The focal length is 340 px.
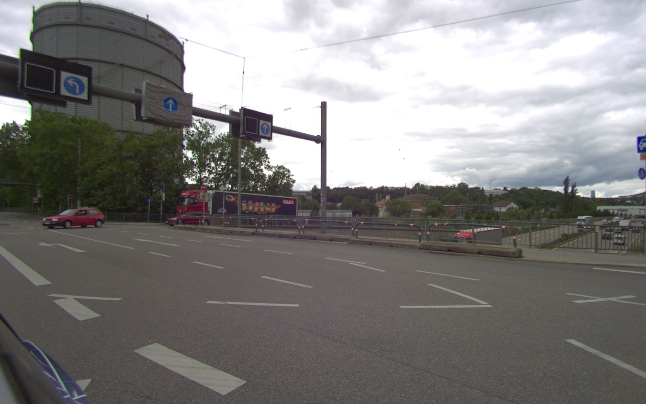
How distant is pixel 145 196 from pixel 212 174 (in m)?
11.8

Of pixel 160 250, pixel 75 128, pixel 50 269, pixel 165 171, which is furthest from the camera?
pixel 75 128

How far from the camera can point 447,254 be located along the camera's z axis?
12035 mm

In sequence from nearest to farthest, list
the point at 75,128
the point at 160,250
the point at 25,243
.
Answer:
1. the point at 160,250
2. the point at 25,243
3. the point at 75,128

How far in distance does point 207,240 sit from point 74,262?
28.6ft

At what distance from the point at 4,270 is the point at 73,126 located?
172ft

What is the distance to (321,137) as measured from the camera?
20.3m

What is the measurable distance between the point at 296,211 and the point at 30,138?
39.8 metres

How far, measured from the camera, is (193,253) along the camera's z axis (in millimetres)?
12419

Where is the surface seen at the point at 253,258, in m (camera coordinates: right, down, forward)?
(-2.13, 1.84, 11.00)

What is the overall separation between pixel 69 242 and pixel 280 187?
3764 cm

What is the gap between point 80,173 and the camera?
44.7 meters

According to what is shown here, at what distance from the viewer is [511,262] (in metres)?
10.5

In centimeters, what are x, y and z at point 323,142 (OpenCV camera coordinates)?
(34, -339, 2022)

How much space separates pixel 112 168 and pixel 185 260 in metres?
39.2

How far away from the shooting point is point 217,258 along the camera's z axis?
429 inches

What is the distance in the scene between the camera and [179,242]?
1723cm

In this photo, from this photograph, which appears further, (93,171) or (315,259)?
(93,171)

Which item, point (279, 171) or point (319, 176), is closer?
point (319, 176)

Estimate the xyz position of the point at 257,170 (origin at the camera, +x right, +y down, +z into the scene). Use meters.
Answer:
(-9.15, -4.54, 51.02)

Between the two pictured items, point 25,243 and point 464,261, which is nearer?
point 464,261

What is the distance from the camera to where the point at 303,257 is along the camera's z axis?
37.0 feet

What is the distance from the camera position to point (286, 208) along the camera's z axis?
4635 centimetres
